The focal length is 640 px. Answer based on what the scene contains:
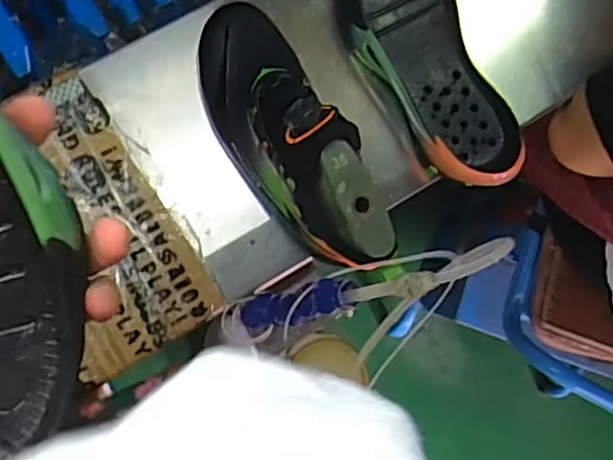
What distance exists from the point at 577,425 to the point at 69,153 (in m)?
1.294

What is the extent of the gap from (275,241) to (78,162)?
17.8cm

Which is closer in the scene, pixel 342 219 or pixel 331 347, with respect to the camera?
pixel 342 219

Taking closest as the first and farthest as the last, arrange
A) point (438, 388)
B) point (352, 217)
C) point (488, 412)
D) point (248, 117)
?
point (352, 217) → point (248, 117) → point (438, 388) → point (488, 412)

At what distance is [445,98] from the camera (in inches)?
22.31

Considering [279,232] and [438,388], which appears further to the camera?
[438,388]

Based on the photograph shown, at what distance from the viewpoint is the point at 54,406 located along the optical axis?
0.222 m

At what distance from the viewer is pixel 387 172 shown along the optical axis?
0.576 metres

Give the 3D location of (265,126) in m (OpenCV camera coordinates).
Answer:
(-0.031, -0.080, 0.494)

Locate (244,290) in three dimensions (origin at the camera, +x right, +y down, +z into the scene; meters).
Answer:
(-0.053, 0.051, 0.548)

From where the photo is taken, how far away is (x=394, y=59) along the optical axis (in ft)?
1.863

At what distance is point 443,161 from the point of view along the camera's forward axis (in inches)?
21.72

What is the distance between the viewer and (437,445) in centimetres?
170.6

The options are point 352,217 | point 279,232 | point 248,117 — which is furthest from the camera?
point 279,232

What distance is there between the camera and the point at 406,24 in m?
0.567

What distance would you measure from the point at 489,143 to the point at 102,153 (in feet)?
1.099

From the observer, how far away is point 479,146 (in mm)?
569

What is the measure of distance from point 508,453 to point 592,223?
1.007 m

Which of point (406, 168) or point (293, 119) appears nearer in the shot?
point (293, 119)

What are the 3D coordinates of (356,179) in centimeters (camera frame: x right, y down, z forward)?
(3.5, -3.6, 44.7)

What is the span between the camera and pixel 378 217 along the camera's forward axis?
18.12 inches

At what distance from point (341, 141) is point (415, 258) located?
10.3cm

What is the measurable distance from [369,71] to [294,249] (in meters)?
0.177
